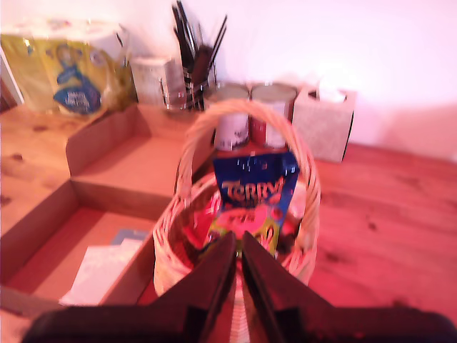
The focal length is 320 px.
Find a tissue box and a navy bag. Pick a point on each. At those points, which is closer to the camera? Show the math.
Tissue box: pixel (325, 125), depth: about 63.3 cm
Navy bag: pixel (257, 194), depth: about 39.0 cm
Depths: 39.0 < 63.3
Closer: navy bag
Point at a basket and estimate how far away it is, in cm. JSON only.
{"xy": [168, 265], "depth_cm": 31.6}
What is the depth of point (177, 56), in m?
0.782
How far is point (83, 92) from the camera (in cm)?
78.8
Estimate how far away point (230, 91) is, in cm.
69.5
